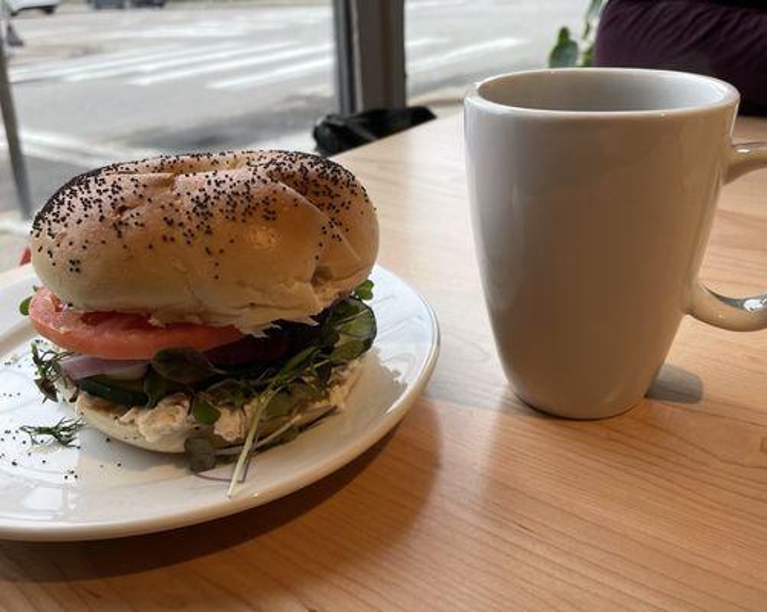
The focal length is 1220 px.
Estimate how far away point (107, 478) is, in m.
0.383
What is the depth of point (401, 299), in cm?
47.6
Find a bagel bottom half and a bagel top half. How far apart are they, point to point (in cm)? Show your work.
Bagel bottom half: pixel (182, 423), depth ≈ 38.1 cm
Bagel top half: pixel (208, 237), depth ≈ 38.3 cm
Offset in the image plane ≈ 5.9 cm
Depth offset = 38.3 - 38.1 = 0.2 cm
Distance = sqrt(offset in the image plane^2 + depth offset^2) = sqrt(5.9^2 + 0.2^2) = 5.9 cm
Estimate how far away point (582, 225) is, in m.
0.370
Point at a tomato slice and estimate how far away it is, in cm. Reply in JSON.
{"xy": [118, 331], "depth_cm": 39.0}
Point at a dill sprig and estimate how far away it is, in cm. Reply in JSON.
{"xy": [54, 432], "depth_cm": 40.7}
